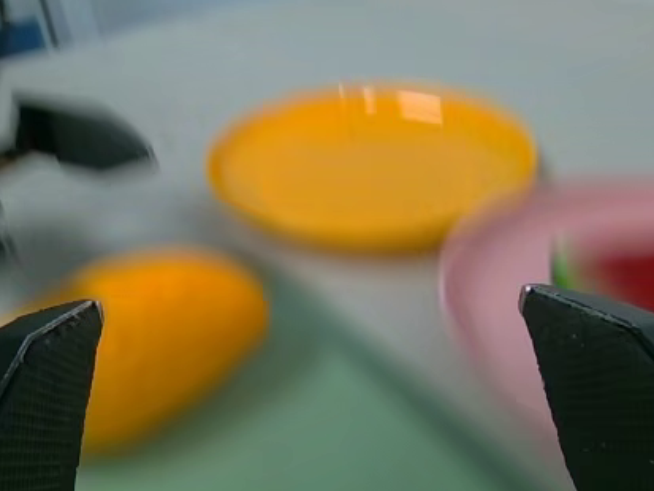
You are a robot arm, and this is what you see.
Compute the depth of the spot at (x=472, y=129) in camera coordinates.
The depth is 41.8 centimeters.
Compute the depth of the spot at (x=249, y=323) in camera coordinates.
The depth is 23.2 centimeters.
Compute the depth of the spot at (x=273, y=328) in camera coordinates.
The depth is 27.5 centimeters.
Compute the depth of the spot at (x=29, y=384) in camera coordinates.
The depth is 6.8 centimeters.
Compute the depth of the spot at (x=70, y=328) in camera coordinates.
The depth is 8.4 centimeters.
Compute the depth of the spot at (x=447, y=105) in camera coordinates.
The depth is 43.6 centimeters.
